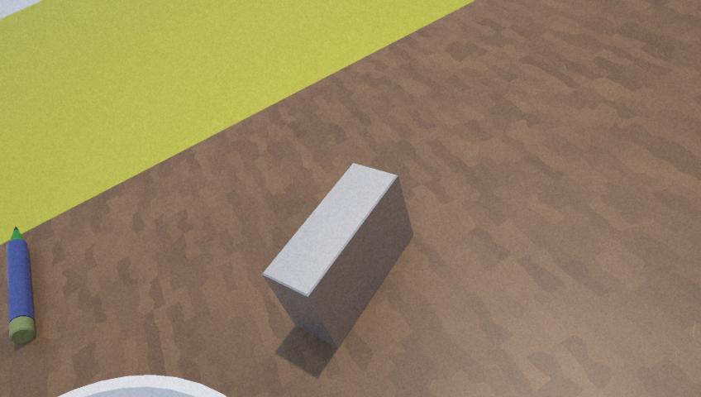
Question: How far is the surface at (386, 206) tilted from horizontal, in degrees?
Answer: 90

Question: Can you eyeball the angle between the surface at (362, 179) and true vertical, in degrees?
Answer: 90

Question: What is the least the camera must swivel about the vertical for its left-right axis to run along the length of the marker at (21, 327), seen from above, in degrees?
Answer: 59

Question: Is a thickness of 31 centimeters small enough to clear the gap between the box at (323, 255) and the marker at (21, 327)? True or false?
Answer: False.

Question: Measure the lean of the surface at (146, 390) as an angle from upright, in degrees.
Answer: 22

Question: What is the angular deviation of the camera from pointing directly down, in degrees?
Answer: 46

